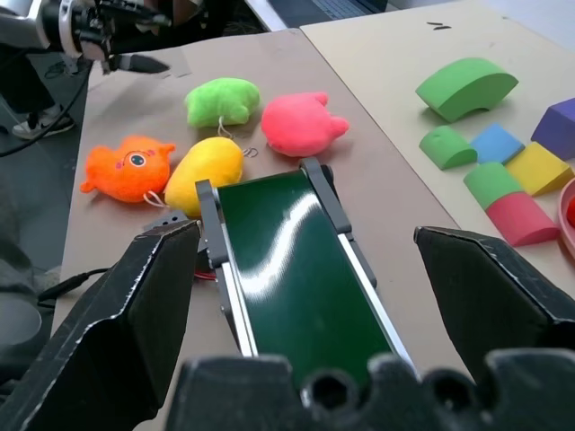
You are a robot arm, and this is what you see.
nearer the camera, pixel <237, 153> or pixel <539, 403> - pixel <539, 403>
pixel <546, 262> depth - 33.4 centimeters
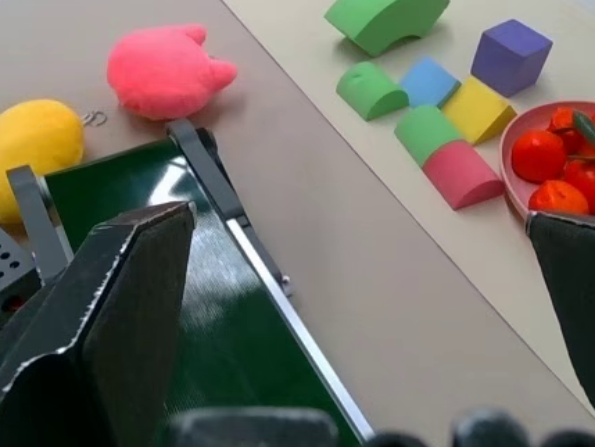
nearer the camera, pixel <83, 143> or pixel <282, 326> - pixel <282, 326>
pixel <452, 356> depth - 34.9 centimeters
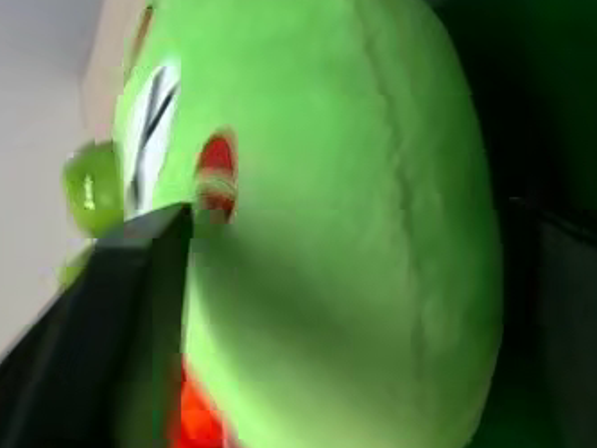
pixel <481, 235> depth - 8.8 centimeters
